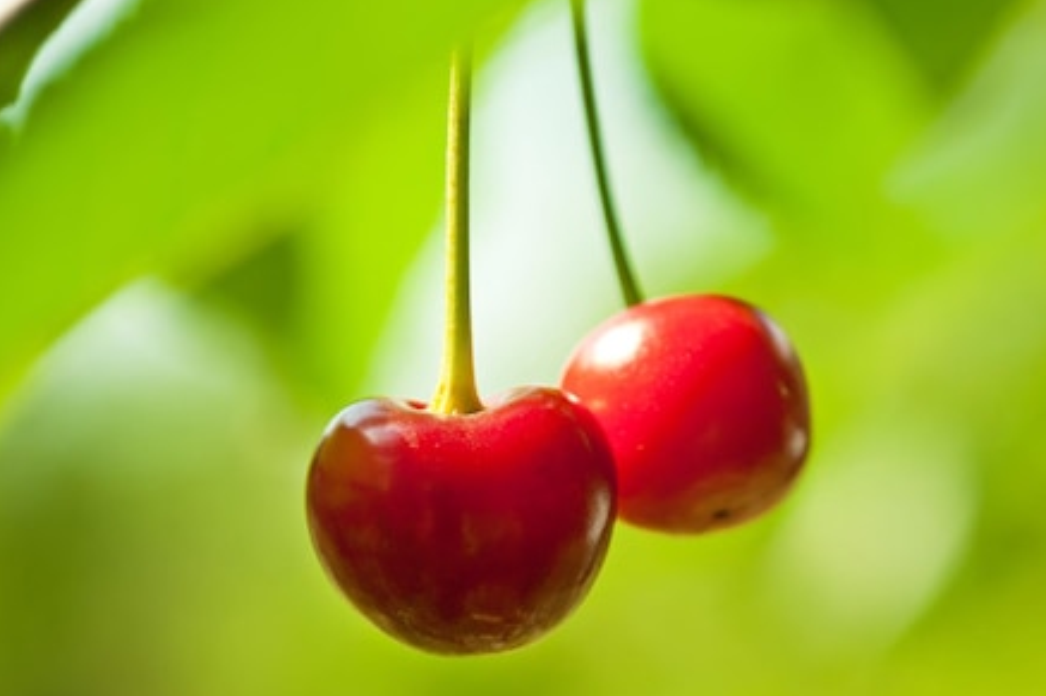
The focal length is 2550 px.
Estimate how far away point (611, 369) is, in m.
0.199
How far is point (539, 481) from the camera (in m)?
0.173
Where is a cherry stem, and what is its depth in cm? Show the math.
Location: (458, 254)
Edge pixels: (458, 412), (463, 49)
Size in the image = sqrt((463 - 458)^2 + (412 - 49)^2) = 363 px
Physical size: about 2.5 cm
Distance from the camera = focal length * physical size / size in the image = 2550 * 2.5 / 363 = 17.6 cm
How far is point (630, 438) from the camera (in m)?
0.198
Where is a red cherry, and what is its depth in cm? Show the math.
Location: (463, 515)
Edge pixels: (309, 522), (616, 510)
Size in the image = sqrt((616 - 309)^2 + (522 - 510)^2) = 307 px
Physical size: about 2.1 cm
Distance from the camera = focal length * physical size / size in the image = 2550 * 2.1 / 307 = 17.4 cm
